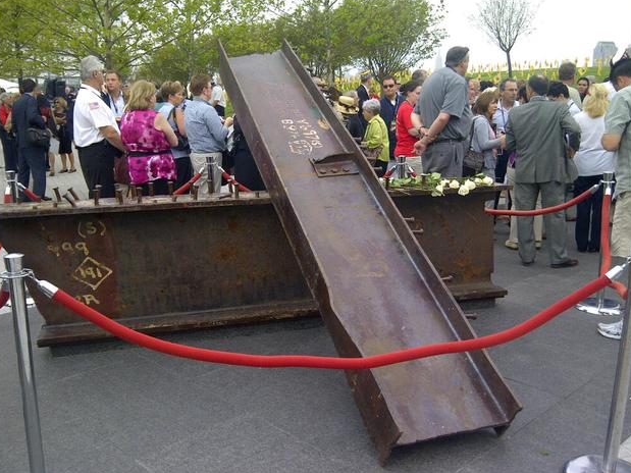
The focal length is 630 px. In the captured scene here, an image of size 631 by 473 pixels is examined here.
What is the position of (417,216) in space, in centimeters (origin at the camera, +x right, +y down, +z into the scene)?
(84, -16, 513)

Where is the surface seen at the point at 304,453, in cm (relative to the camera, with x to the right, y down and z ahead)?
(-6, 115, 330)

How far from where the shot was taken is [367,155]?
18.2ft

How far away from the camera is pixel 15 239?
14.2 ft

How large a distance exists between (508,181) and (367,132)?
209 cm

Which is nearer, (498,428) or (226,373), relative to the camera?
(498,428)

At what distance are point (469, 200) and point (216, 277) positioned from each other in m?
2.16

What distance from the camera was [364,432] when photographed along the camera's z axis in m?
3.48

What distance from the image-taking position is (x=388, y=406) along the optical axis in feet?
10.6

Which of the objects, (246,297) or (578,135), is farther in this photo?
(578,135)

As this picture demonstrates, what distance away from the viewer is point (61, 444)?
3426 mm

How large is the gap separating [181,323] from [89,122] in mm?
2456

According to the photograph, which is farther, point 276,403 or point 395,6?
point 395,6

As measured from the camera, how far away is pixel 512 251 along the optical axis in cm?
744

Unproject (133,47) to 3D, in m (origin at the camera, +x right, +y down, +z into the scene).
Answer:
(-5.32, -5.51, 18.26)

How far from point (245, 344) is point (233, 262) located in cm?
63

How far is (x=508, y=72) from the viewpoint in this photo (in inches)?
1207

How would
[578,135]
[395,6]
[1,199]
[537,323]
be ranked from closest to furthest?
[537,323] < [578,135] < [1,199] < [395,6]

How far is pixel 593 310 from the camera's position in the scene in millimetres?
5348

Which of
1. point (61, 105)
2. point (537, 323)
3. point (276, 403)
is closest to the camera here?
point (537, 323)

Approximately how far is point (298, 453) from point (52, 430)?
1.44 metres

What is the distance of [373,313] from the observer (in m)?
3.77

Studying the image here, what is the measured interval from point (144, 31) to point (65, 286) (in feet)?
50.9
